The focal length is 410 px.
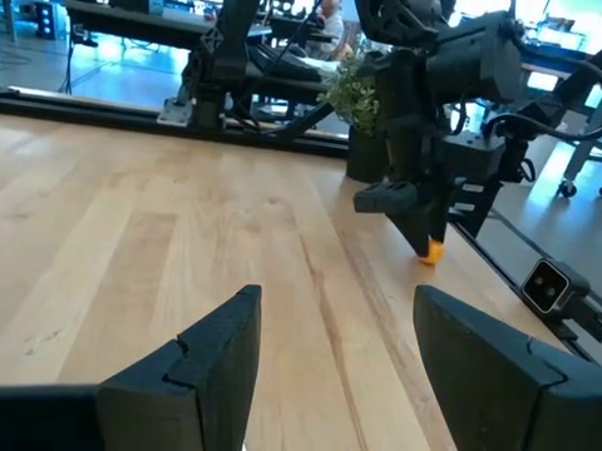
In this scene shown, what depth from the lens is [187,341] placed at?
0.073 meters

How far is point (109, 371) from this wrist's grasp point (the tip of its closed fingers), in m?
0.216

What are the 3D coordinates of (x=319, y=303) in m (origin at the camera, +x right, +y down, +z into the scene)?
(0.016, 0.071, 0.367)

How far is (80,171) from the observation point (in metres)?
0.512

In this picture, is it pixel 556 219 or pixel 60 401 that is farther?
pixel 556 219

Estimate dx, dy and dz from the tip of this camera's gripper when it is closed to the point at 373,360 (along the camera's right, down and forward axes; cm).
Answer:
(4.7, 8.5, 20.7)

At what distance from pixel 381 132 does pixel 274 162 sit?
18.1 cm

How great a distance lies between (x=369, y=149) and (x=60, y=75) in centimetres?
454.7

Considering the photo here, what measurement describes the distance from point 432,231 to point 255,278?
220mm

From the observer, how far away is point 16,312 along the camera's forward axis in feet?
0.953

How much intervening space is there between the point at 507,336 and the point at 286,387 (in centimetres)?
22.8

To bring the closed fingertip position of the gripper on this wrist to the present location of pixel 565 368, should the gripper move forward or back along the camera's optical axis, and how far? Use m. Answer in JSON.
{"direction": "back", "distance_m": 0.047}

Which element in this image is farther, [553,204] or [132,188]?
[553,204]

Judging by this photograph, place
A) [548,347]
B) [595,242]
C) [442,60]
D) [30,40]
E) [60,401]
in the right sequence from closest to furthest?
[60,401], [548,347], [442,60], [595,242], [30,40]

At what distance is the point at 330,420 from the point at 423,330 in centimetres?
19.2

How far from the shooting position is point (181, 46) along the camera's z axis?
107.6 cm

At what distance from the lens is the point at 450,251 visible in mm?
509

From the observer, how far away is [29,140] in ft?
1.853

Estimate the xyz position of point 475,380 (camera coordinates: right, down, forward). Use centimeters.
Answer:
(3.3, 2.9, 7.5)

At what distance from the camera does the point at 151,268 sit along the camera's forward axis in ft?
1.202

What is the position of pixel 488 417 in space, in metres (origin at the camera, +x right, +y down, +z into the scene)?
(0.033, 0.034, 0.071)

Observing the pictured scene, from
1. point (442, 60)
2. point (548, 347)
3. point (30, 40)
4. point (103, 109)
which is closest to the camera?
point (548, 347)

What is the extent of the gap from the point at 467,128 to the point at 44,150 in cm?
53.8

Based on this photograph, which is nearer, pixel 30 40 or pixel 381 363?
pixel 381 363

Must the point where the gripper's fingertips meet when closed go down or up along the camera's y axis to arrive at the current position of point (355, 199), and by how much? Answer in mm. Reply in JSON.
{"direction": "up", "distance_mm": 45}

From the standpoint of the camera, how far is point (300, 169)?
2.188ft

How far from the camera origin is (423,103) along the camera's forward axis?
0.405 meters
